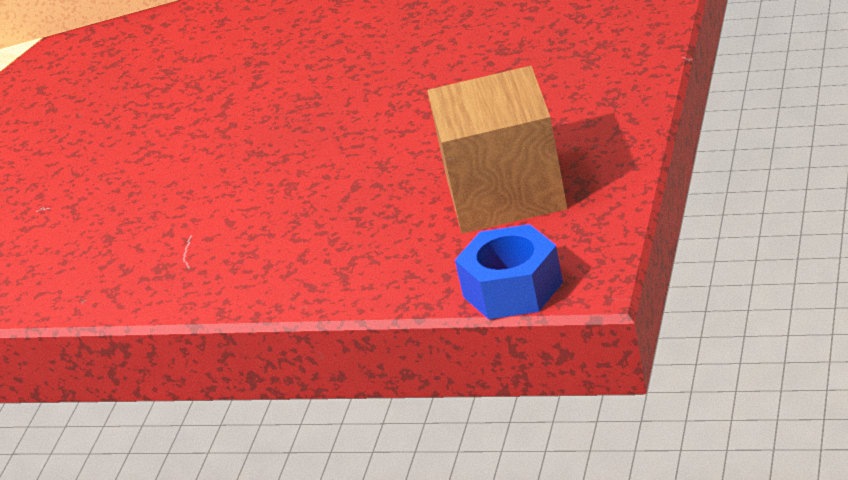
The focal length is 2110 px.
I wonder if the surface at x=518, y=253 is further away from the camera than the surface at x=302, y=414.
No
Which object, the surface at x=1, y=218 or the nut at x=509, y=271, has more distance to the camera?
The surface at x=1, y=218
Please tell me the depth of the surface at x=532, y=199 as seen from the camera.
Around 642 mm
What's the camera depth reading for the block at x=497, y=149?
Around 631 mm
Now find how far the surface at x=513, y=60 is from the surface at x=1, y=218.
Around 182 mm
